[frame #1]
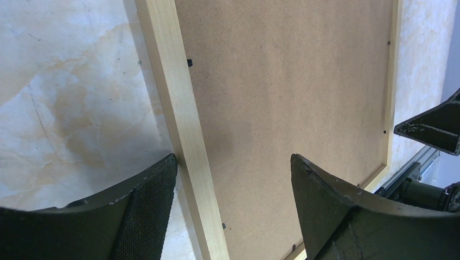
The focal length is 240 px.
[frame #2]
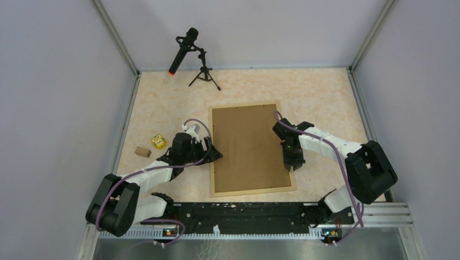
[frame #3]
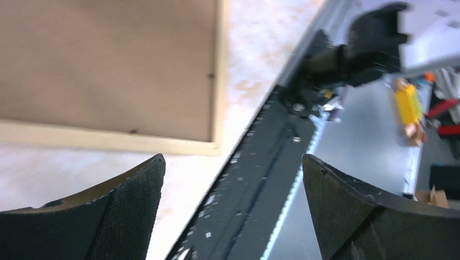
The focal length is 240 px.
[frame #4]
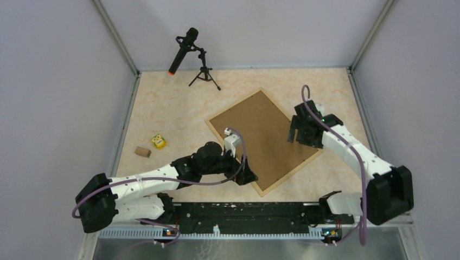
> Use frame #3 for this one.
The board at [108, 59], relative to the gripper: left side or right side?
left
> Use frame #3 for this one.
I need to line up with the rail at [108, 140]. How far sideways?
left by 11.4 centimeters
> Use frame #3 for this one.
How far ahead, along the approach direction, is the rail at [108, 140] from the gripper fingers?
4.8 centimeters
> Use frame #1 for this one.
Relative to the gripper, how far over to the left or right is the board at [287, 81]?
right by 4.6 centimeters
